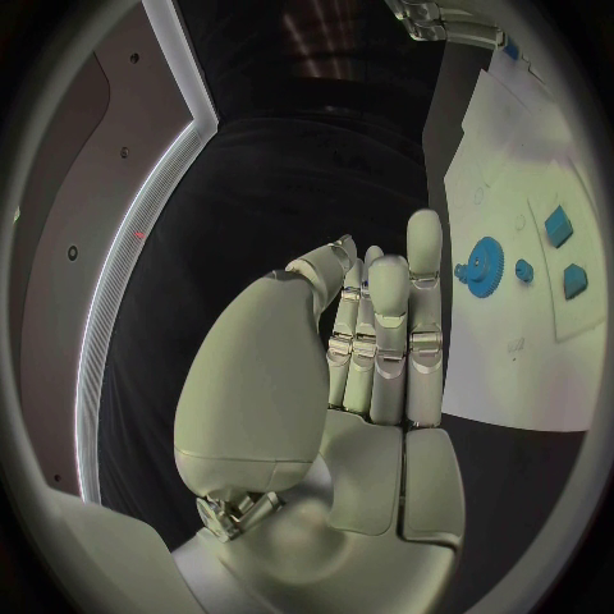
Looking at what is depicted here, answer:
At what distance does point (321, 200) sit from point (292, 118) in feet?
2.060

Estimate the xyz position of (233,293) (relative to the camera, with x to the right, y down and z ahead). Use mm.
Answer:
(-295, -45, 635)

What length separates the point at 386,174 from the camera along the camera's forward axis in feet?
2.308

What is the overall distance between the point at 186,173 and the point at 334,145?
0.959 m

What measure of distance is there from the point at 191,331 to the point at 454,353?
0.812m

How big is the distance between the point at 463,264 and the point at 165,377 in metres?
0.978

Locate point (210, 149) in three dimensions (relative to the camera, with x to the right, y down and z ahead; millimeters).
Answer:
(-678, -865, 888)

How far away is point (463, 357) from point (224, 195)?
1.004 meters

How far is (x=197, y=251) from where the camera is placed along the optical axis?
697 millimetres

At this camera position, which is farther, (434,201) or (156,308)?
(156,308)

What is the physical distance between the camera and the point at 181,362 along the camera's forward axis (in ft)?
1.939

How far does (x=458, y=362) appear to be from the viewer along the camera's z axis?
0.629 ft

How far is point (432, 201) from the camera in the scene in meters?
0.315

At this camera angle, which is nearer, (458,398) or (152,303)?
(458,398)

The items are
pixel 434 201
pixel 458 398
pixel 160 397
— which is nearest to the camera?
pixel 458 398

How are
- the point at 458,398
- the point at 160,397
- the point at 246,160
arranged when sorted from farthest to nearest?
the point at 246,160, the point at 160,397, the point at 458,398

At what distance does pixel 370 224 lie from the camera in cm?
65.8

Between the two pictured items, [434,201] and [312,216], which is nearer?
[434,201]

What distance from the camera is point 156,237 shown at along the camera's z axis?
758mm

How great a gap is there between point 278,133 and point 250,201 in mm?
450

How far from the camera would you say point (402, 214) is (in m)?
0.659

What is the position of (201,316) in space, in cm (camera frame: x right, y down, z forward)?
(-43.8, 2.7, 62.7)

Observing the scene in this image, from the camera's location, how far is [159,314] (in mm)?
646
